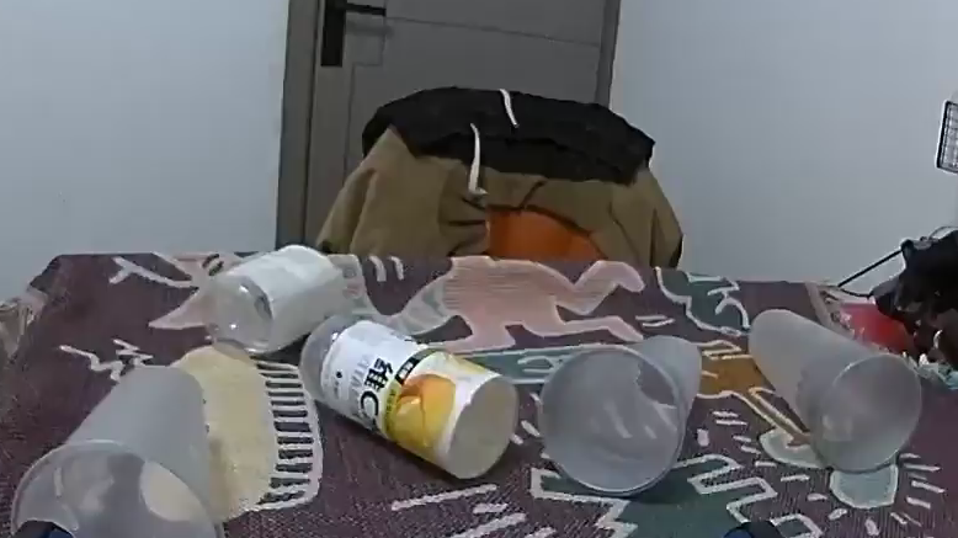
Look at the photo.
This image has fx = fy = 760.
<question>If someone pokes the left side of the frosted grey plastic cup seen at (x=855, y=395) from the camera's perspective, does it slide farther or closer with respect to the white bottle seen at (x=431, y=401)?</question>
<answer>farther</answer>
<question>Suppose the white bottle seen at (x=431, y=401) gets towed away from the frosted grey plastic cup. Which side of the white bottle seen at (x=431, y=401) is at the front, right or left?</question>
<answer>left</answer>
